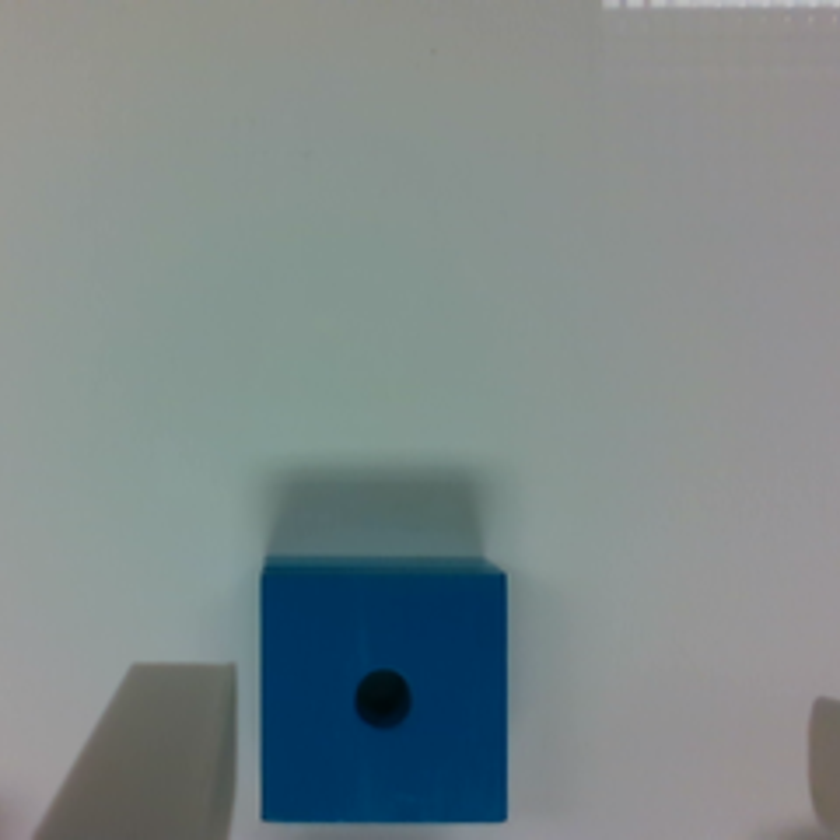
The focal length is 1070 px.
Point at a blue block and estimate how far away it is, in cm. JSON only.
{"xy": [386, 659], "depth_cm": 29.6}
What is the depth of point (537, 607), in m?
0.325
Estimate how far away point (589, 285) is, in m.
0.321
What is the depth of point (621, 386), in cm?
32.2
